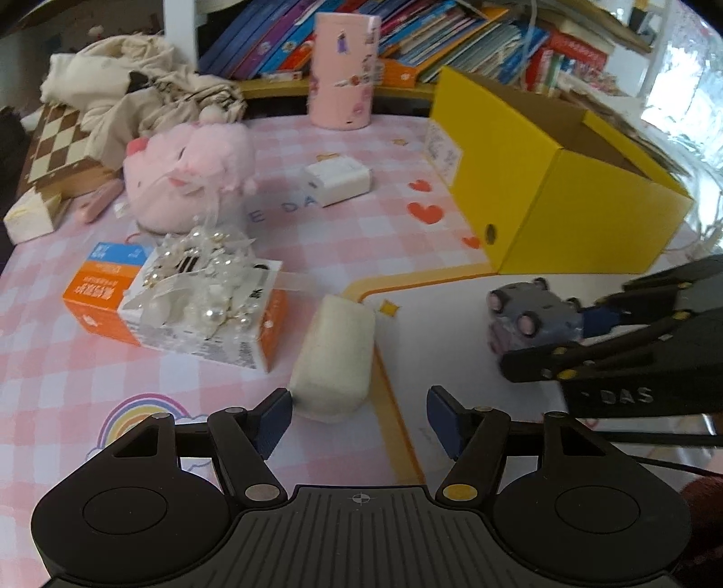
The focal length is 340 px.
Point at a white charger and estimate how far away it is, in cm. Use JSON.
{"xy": [337, 181], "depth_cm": 27.5}
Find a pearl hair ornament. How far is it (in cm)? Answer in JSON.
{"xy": [204, 272], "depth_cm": 15.1}
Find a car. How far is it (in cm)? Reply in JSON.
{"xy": [529, 317], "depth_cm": 16.5}
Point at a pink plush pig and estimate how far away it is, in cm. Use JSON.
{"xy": [185, 177], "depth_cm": 14.3}
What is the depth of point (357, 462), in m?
0.16
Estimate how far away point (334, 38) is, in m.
0.30
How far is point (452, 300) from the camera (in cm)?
23.7
